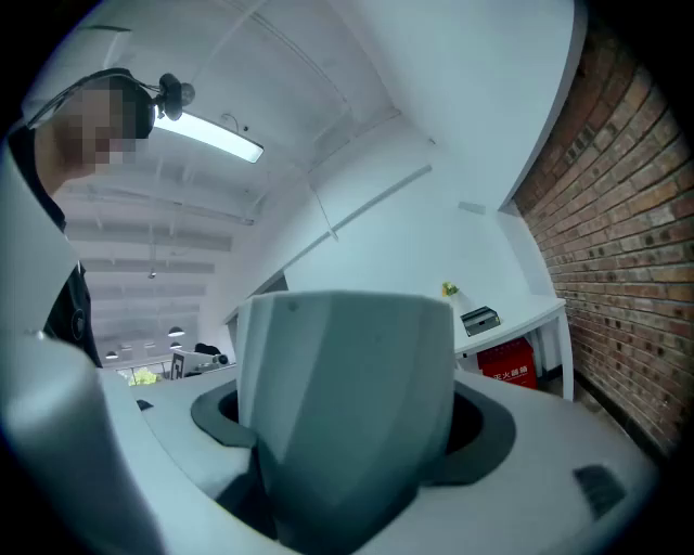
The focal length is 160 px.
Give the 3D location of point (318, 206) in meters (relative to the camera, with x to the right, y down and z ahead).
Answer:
(-0.359, -0.915, 1.918)

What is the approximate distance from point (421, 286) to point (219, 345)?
5.99m

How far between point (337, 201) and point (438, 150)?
3.812 feet

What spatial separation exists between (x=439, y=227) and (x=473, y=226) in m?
0.28

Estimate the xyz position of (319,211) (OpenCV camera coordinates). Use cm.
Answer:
(-34.1, -83.7, 190.9)

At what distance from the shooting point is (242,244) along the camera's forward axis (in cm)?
302.9

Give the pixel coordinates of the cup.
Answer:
(345, 408)

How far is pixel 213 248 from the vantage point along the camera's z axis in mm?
3069

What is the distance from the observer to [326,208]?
6.078 ft

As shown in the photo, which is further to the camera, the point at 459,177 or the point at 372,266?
the point at 372,266

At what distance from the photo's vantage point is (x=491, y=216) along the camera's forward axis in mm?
966

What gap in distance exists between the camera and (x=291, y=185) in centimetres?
220.0

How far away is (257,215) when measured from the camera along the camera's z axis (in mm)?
2654

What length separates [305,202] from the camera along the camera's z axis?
2.04 m

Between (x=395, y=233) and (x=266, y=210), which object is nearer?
(x=395, y=233)

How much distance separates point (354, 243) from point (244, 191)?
2.04 m

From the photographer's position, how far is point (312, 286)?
2.03 metres

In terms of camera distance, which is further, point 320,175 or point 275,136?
point 320,175
